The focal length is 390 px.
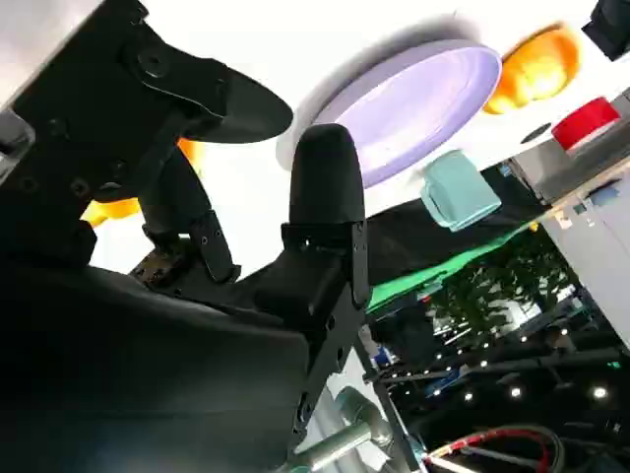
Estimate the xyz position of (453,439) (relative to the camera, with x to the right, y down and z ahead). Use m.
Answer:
(1.415, 2.041, 3.929)

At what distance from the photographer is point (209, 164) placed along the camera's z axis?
10.79 inches

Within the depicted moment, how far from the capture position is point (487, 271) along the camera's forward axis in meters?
3.736

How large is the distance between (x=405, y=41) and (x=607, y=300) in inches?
107.55

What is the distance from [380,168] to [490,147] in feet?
0.969

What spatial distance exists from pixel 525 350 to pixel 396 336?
152.5 centimetres

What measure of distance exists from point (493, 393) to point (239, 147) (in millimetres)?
4332

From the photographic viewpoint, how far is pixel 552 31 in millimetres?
338

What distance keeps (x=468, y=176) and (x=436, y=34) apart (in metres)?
0.292

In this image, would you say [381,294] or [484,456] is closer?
[381,294]

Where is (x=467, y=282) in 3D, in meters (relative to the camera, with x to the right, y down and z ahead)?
(1.518, 0.419, 3.855)

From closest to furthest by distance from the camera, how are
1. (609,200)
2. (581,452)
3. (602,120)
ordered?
(602,120) → (609,200) → (581,452)

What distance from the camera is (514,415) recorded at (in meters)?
3.738

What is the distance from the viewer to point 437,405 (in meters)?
4.062

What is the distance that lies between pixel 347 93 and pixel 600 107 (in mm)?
606

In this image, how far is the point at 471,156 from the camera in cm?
60.5

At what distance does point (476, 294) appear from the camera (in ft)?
12.503

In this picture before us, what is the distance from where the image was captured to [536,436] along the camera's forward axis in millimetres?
3432

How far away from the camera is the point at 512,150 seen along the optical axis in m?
0.696

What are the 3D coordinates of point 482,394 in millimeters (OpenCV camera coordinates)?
(1702, 1569, 3895)

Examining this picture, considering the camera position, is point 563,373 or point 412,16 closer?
point 412,16

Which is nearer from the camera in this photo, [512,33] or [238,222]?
[512,33]

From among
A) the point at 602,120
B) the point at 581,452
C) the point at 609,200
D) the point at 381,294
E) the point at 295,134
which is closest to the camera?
the point at 295,134
